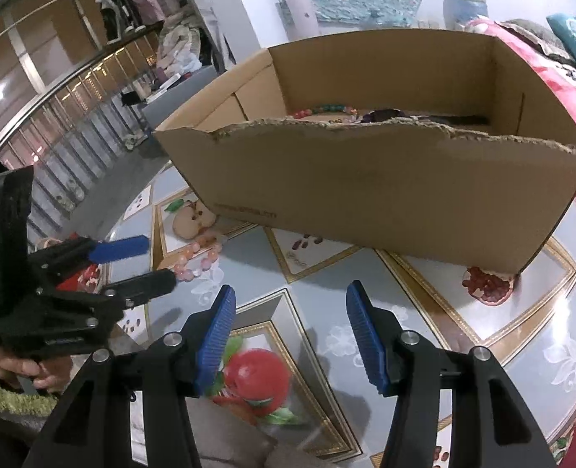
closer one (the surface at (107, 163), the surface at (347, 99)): The surface at (347, 99).
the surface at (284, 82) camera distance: 0.33 m.
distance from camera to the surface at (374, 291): 0.17 m.
